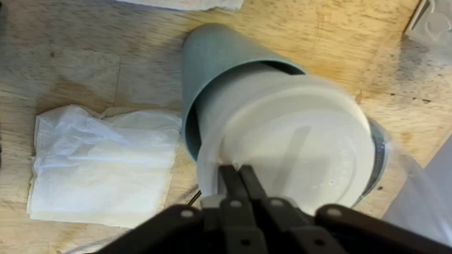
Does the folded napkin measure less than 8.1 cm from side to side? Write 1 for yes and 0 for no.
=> 0
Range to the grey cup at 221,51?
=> 21.9 cm
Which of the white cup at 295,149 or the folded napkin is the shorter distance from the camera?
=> The white cup
